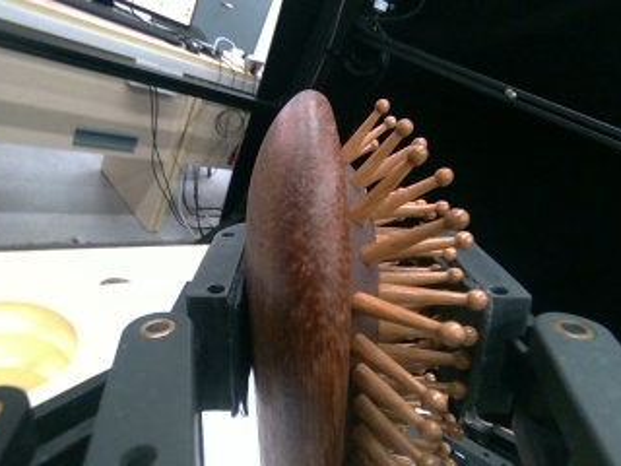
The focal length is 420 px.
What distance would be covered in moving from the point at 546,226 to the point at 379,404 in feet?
3.723

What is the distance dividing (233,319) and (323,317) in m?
0.021

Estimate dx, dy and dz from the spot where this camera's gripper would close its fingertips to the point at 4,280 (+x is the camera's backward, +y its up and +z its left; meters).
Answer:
(-0.288, -0.041, 0.309)

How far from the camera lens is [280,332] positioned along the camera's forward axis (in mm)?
72

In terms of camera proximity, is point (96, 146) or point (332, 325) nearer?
point (332, 325)

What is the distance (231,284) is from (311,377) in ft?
0.087

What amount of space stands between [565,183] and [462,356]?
43.74 inches

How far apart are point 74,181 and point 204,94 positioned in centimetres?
98.2

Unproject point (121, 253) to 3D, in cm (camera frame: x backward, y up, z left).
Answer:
(-52.6, -2.6, 24.2)

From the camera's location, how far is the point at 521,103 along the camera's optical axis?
1033 millimetres

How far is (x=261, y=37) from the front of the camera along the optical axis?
192.41 inches

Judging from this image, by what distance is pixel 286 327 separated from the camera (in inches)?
2.79

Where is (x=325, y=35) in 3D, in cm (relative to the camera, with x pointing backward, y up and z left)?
(-132.7, 62.3, -4.5)

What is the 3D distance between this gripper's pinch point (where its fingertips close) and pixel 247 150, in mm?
1409

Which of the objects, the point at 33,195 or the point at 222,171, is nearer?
the point at 33,195

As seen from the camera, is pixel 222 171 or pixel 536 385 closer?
pixel 536 385

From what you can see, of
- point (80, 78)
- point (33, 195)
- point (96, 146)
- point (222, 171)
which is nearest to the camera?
point (80, 78)

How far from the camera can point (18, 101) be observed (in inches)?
46.54

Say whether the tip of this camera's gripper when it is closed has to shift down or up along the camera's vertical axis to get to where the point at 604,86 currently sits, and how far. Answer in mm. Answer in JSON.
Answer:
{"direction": "up", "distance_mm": 335}

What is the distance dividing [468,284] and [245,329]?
0.155 feet

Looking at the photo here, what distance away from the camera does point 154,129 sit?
4.889 feet

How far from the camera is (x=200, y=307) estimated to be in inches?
3.16

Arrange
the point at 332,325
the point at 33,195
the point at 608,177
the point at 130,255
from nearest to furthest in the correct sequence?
the point at 332,325
the point at 130,255
the point at 608,177
the point at 33,195

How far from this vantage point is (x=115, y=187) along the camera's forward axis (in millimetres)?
1905

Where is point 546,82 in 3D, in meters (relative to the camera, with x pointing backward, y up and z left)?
(-1.042, 0.367, -0.574)

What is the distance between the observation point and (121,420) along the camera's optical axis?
0.054m

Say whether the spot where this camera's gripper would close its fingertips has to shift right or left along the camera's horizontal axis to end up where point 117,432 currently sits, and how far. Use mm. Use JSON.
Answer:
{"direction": "left", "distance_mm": 30}
